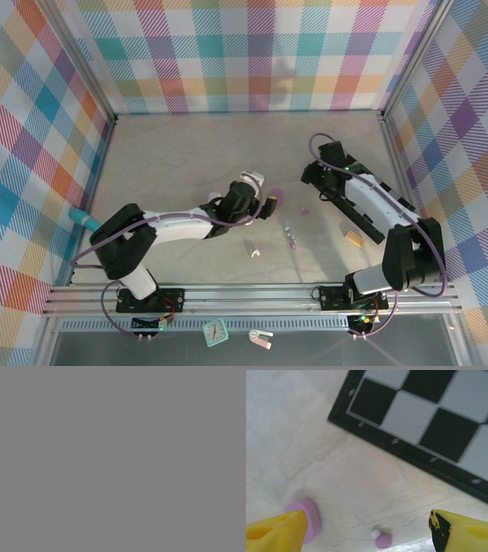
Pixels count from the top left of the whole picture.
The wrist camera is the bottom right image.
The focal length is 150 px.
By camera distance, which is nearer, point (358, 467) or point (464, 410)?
point (464, 410)

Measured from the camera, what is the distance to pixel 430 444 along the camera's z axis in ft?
0.45

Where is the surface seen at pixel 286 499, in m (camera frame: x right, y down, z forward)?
(-0.126, 0.061, 0.235)

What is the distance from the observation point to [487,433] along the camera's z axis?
126mm

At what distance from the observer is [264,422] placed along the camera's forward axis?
24.3cm

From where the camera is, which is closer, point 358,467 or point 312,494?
point 358,467

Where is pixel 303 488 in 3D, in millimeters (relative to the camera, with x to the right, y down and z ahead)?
(-94, 40, 226)

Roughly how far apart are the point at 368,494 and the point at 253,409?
0.24 metres

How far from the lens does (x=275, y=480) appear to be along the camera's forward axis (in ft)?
0.79

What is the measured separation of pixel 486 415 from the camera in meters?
0.13

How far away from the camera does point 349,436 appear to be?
0.20m

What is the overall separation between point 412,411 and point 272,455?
22.4 centimetres

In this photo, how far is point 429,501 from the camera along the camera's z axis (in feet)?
0.58

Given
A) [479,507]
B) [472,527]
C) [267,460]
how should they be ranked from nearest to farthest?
[472,527] → [479,507] → [267,460]

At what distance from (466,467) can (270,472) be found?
0.884ft

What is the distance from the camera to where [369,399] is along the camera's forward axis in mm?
153

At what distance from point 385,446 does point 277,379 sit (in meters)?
0.22
